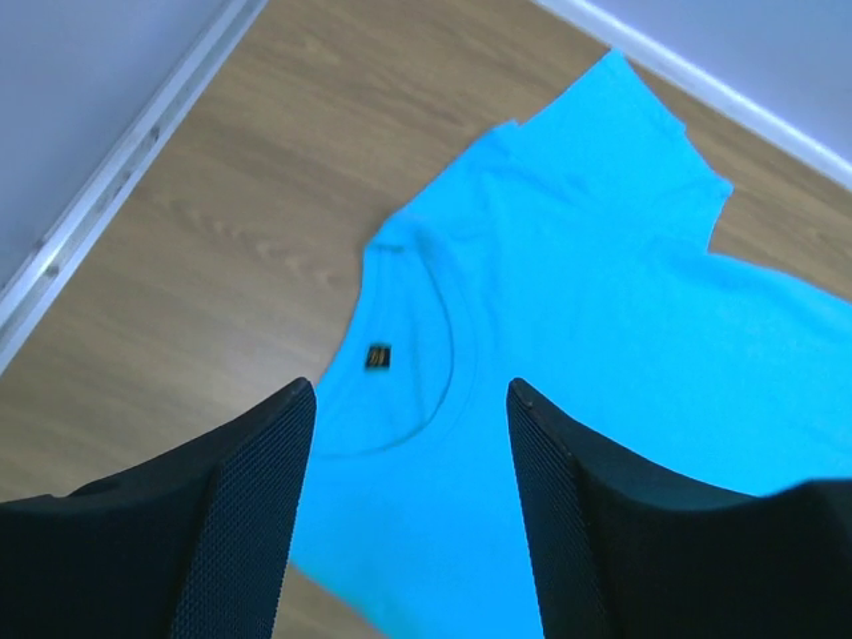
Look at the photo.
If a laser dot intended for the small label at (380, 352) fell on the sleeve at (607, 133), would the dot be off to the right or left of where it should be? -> Right
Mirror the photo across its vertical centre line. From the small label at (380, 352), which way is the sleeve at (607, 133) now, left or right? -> Left
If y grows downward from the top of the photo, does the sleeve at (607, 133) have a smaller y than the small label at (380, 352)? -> Yes
